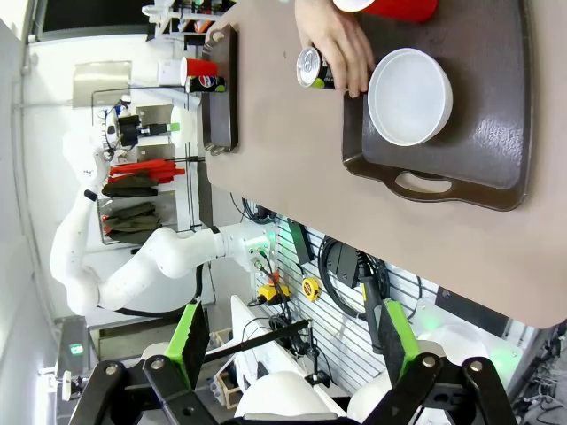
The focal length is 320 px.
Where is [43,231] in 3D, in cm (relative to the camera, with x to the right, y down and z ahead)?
(-323.5, 15.8, 340.3)

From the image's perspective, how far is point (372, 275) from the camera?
67.0 cm

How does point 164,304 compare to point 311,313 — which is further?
point 164,304

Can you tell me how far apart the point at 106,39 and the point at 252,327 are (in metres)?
3.868

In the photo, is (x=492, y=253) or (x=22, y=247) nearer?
(x=492, y=253)

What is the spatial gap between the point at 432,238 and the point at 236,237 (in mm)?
771

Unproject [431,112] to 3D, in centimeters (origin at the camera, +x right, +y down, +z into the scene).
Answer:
(17.6, -13.2, 35.5)

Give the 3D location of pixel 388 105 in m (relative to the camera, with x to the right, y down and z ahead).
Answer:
(0.128, -0.145, 0.379)

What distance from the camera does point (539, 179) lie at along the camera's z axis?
0.254 meters

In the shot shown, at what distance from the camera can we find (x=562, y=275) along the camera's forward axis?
0.238 m

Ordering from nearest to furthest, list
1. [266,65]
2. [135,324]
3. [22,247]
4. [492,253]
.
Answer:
[492,253] < [266,65] < [22,247] < [135,324]

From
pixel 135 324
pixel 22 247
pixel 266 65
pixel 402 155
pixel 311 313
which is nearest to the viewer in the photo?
pixel 402 155

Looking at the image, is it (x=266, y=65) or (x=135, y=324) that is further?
(x=135, y=324)

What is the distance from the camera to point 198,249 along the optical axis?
1003 mm

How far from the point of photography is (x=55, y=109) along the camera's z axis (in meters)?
3.077

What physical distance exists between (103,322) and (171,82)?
11.442ft

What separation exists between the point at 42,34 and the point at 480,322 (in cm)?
464.4

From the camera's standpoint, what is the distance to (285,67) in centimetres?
63.0

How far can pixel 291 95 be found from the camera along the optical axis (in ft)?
2.065

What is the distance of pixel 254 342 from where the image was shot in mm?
715

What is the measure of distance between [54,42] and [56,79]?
19.59 inches

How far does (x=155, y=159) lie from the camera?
388.6 cm

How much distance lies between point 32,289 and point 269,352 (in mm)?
3740
